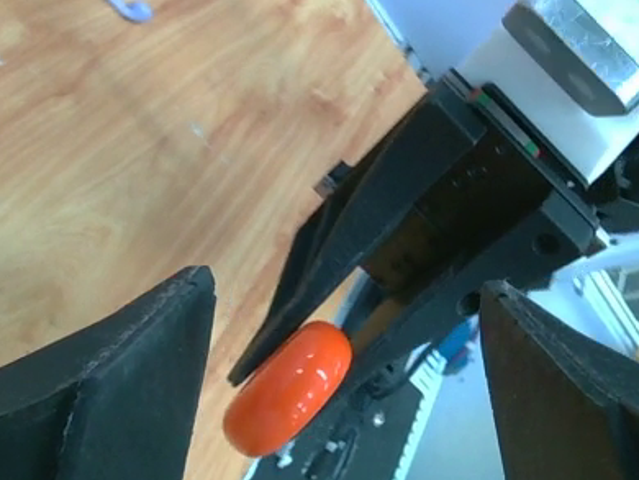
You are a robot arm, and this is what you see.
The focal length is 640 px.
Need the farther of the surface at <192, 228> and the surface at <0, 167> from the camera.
The surface at <192, 228>.
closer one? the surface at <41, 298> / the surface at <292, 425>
The surface at <292, 425>.
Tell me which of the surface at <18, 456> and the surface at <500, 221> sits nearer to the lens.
The surface at <18, 456>.
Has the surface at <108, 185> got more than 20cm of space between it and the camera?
Yes.
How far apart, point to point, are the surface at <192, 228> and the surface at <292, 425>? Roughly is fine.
26cm.
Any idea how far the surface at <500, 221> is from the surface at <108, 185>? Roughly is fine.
27cm.
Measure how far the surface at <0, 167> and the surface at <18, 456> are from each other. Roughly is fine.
33cm.
